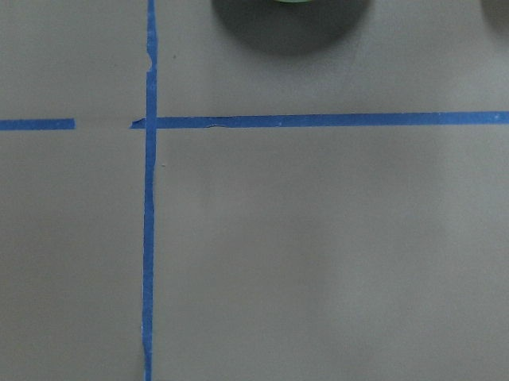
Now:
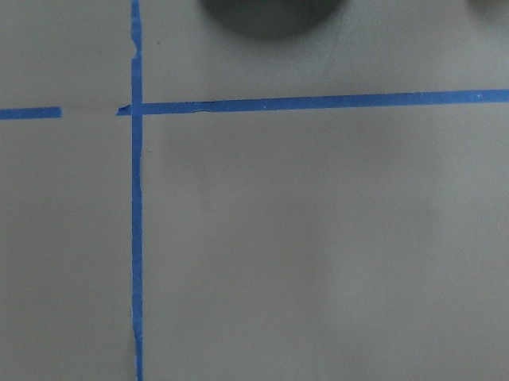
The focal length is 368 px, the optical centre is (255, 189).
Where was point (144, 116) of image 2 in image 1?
[158, 130]
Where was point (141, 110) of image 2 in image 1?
[155, 124]
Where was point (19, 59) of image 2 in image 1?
[34, 69]
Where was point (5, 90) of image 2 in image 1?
[19, 101]
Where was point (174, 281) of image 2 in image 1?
[185, 296]
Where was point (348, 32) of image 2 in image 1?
[366, 51]
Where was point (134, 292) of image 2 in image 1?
[145, 306]
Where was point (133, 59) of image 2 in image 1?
[148, 73]
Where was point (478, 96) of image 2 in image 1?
[496, 117]
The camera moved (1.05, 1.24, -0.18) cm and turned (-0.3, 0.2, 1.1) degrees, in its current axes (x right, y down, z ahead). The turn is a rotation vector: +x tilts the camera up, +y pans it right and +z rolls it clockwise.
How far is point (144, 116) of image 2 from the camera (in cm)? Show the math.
Match in image 1: (158, 130)
Lens distortion: small
Corrected for the turn = (158, 130) rotated by (0.3, -0.2, -1.1) degrees = (155, 130)
Disparity in y = 130 - 116 = 14 px
Pixels from centre = 130 - 189 = -59 px
Depth = (focal length * move down - pixels from centre * move ahead) / disparity = (368 * 1.24 - (-59) * (-0.18)) / 14 = (456.32 - 10.62) / 14 = 445.7 / 14 = 31.8 cm
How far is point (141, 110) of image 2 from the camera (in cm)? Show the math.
Match in image 1: (155, 124)
Lens distortion: small
Corrected for the turn = (155, 124) rotated by (0.3, -0.2, -1.1) degrees = (152, 124)
Disparity in y = 124 - 110 = 14 px
Pixels from centre = 124 - 189 = -65 px
Depth = (focal length * move down - pixels from centre * move ahead) / disparity = (368 * 1.24 - (-65) * (-0.18)) / 14 = (456.32 - 11.7) / 14 = 444.62 / 14 = 31.8 cm
